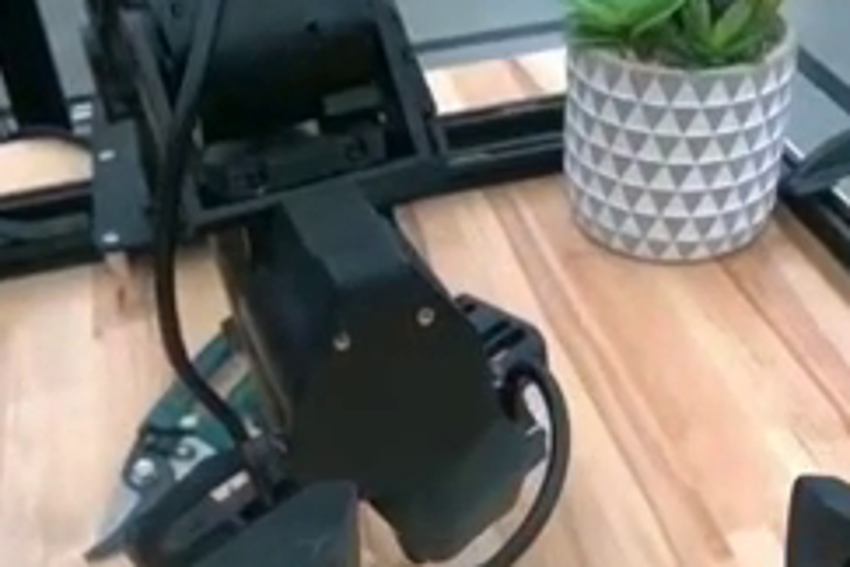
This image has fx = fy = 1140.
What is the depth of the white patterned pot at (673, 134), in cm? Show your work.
Real size ≈ 12.6 cm
Edges: (564, 148), (781, 148)
Size in the image = 781 - 564 = 217 px
Depth = focal length × real size / size in the image = 1140 × 12.6 / 217 = 66.2 cm
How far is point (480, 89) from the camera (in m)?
0.860
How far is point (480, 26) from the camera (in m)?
3.108
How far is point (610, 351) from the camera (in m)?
0.620
